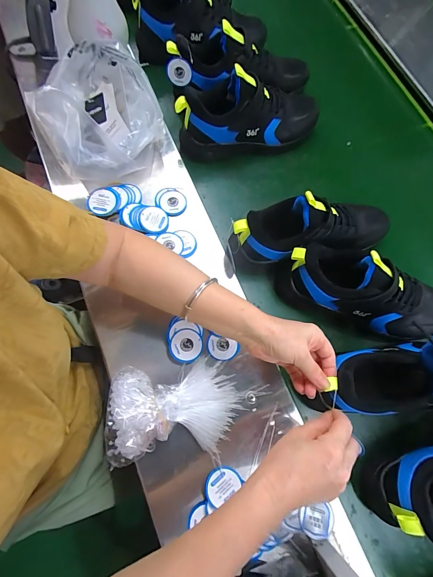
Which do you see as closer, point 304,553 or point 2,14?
point 304,553

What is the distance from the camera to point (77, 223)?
11.99 inches

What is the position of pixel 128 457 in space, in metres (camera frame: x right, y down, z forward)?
(-0.110, 0.212, 0.370)

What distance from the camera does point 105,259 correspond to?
35.0 cm

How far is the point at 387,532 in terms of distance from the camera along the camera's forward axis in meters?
0.425

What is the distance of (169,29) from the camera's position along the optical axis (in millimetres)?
569

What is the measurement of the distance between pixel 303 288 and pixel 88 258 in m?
0.328

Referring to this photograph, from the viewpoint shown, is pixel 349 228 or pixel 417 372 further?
pixel 349 228

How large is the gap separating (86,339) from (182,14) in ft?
2.197

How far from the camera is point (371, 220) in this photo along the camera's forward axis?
1.744 feet

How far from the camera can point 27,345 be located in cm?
28.4

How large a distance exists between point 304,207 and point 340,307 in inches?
6.57

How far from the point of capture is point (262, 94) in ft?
1.706

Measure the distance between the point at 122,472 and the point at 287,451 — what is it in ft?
1.083

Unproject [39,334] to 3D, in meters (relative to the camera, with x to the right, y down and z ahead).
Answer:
(-0.174, 0.045, 0.289)

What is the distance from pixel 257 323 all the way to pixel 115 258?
18.7 cm

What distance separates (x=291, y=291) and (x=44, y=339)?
370 mm

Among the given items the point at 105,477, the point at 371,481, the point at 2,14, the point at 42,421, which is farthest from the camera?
the point at 2,14

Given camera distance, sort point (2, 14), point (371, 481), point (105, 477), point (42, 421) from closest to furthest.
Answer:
point (42, 421)
point (371, 481)
point (105, 477)
point (2, 14)

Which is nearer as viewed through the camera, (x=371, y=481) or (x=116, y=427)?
(x=116, y=427)

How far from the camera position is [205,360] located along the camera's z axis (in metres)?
0.442

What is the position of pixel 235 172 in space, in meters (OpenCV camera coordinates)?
(0.038, -0.235, 0.602)

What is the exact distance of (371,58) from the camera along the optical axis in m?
0.715
